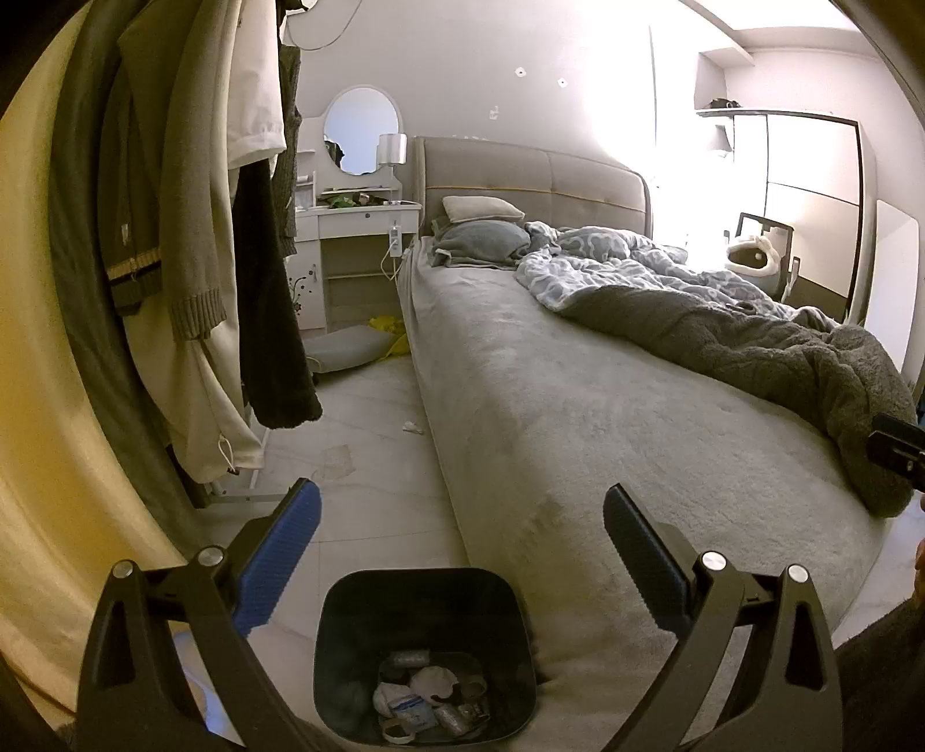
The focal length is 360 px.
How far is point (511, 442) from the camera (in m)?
0.428
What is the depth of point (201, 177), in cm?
26.6
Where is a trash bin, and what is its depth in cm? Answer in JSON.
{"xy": [377, 612], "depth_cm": 38.5}
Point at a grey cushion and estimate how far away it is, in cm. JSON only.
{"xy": [483, 241], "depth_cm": 128.5}
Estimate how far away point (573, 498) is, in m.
0.309
